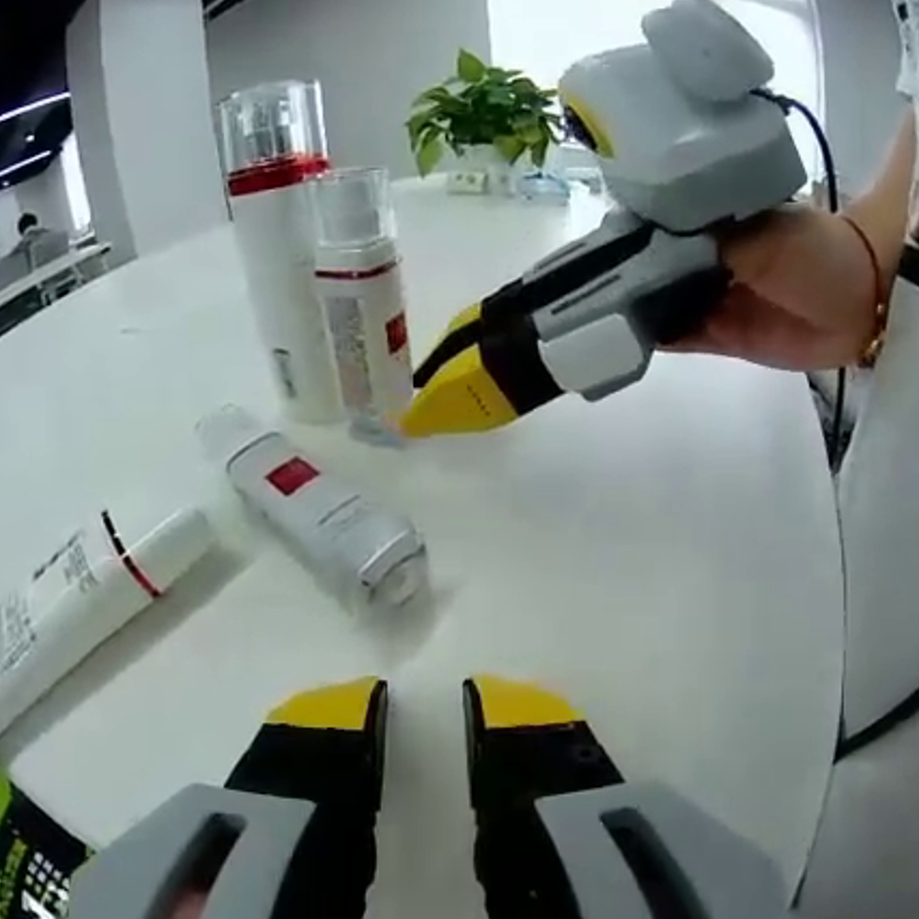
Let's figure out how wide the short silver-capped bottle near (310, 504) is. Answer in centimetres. 2.9 centimetres
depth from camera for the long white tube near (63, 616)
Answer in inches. 4.6 inches
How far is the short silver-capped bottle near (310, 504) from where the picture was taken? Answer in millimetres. 143 millimetres
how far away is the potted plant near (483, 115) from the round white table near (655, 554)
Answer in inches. 40.7 inches
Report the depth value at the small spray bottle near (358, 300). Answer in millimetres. 162 millimetres
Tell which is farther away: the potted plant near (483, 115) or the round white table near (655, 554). the potted plant
